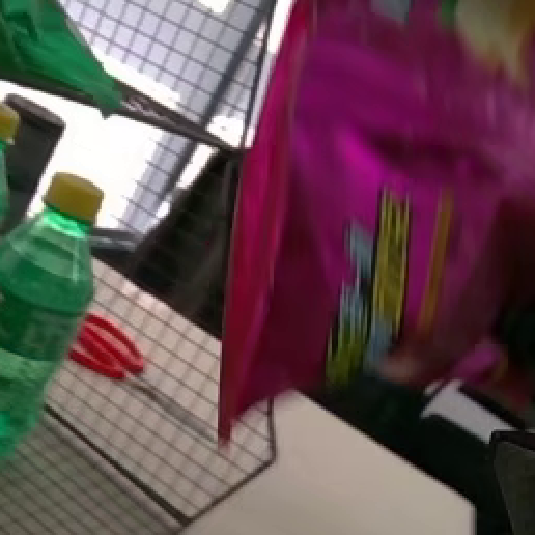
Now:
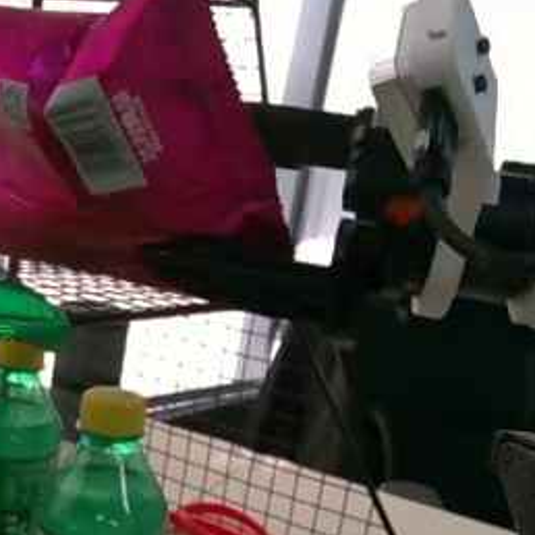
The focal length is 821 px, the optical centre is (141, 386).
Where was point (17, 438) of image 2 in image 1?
out of view
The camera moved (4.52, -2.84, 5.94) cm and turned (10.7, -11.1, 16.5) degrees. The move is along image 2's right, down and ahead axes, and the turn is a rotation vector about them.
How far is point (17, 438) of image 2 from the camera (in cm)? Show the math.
In image 1: out of view, so can't triangulate
Depth ≈ 43.2 cm
